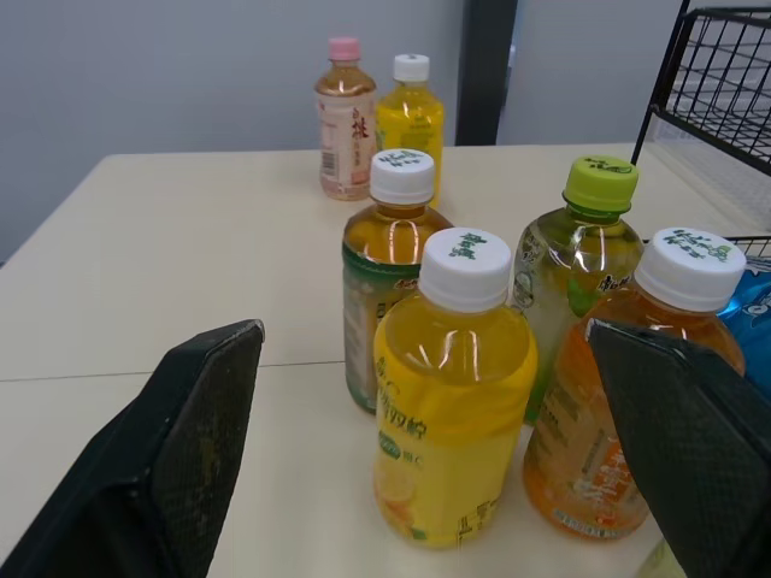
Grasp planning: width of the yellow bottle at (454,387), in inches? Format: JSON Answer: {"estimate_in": 2}
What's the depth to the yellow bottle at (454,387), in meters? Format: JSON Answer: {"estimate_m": 0.16}
